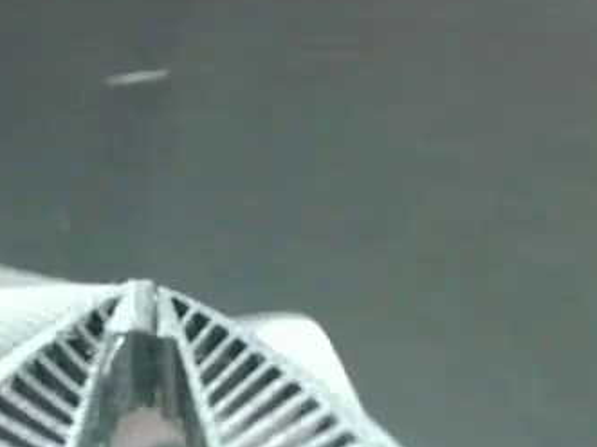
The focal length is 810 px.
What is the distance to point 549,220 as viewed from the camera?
1.325 feet

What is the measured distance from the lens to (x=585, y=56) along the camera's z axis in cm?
43.1

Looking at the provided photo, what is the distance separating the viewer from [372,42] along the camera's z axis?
47.2 centimetres

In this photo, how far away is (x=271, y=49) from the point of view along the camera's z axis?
1.504 ft

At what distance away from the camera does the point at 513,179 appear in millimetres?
420

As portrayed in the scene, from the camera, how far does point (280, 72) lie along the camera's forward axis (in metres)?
0.460

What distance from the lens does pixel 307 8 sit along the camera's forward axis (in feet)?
1.523

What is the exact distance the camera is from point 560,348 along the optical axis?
37.8cm

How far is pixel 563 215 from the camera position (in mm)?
402
